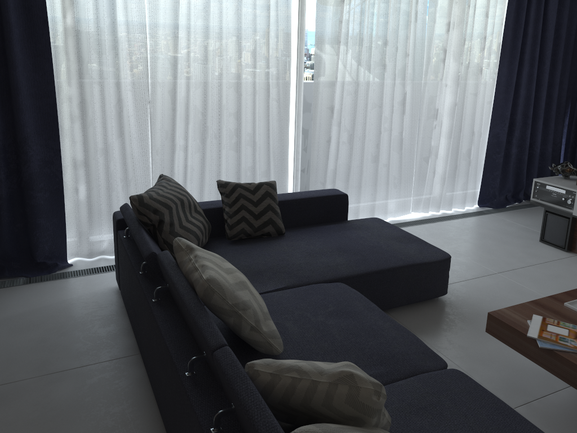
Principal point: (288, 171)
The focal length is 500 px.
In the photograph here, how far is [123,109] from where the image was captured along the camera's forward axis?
11.3ft

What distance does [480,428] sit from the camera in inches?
63.1

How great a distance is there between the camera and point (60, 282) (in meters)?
3.22

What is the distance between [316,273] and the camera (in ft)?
8.93

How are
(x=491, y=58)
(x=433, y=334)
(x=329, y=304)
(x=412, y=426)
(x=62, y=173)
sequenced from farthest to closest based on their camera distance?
(x=491, y=58) > (x=62, y=173) > (x=433, y=334) > (x=329, y=304) > (x=412, y=426)

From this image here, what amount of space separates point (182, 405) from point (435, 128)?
3720 mm

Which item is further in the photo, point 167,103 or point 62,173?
point 167,103

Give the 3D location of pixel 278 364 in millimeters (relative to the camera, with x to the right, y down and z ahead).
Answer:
(-28, 542, 1402)

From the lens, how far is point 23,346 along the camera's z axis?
2.52 m

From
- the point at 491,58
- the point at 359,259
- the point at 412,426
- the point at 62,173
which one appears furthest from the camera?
the point at 491,58

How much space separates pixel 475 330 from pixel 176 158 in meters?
2.31

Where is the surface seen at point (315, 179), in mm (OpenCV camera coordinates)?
(232, 64, 4227)

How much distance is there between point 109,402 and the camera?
213 centimetres

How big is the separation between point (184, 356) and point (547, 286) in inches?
105

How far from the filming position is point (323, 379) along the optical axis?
53.2 inches

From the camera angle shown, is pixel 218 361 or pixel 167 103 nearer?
pixel 218 361

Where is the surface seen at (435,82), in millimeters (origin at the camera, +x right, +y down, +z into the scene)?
(1337, -815, 4534)

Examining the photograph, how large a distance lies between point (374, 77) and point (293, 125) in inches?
32.4

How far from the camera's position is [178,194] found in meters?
2.84

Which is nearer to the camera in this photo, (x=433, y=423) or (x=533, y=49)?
(x=433, y=423)

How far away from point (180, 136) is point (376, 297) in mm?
1848

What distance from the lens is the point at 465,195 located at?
499 centimetres

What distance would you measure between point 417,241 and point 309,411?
6.88 feet
